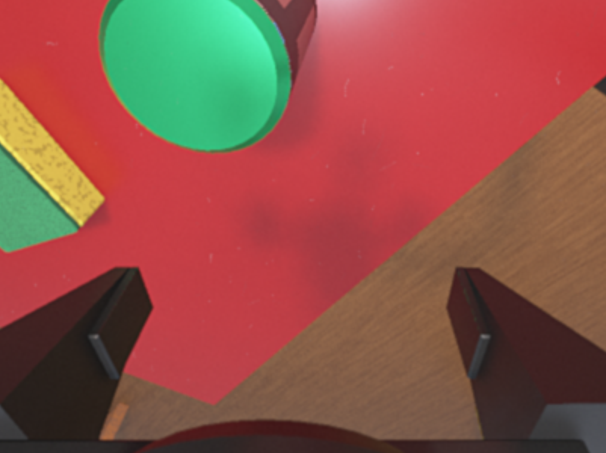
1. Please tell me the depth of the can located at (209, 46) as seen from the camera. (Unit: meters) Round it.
0.12 metres
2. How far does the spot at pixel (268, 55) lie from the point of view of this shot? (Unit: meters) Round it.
0.12 metres
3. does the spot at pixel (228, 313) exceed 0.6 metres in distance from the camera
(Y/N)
N
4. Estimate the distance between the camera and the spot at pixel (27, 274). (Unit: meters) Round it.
0.41 metres
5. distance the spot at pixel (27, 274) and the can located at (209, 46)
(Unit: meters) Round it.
0.39 metres
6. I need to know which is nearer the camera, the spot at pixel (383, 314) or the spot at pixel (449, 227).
the spot at pixel (449, 227)
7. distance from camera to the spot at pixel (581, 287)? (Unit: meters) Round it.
1.19 metres
